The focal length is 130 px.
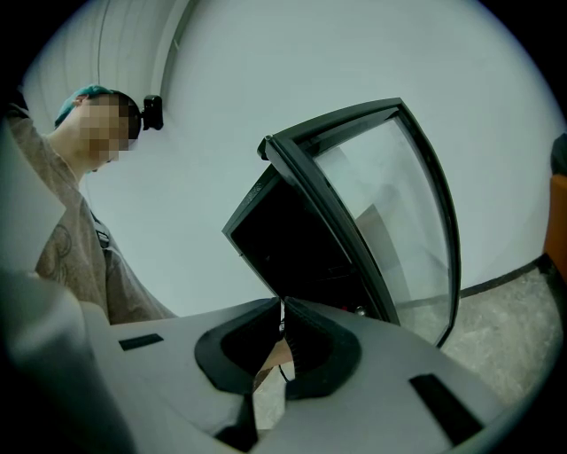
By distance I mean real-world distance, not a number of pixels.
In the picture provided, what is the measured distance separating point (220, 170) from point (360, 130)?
36.56 inches

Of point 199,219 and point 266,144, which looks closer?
point 266,144

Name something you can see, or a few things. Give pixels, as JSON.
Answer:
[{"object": "glass door", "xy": [390, 222]}]

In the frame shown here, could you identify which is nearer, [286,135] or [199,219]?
[286,135]

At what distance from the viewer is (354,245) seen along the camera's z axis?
0.487 feet

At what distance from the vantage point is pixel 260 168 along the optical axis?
708 mm

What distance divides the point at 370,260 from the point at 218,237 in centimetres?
104.5

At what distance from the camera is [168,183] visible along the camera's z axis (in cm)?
88.1

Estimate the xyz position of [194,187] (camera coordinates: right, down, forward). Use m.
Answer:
(-0.758, -0.359, 0.993)

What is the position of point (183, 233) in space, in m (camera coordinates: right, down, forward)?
(-0.739, 0.030, 0.862)

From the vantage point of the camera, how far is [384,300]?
165 mm

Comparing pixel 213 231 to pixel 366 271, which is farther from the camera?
pixel 213 231

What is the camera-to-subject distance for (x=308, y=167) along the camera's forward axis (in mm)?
137

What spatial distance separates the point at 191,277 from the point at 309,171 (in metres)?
1.029

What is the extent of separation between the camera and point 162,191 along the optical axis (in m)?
0.838

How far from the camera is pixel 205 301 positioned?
81.0cm

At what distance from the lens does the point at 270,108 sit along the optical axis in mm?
520

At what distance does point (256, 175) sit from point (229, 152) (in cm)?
25.6
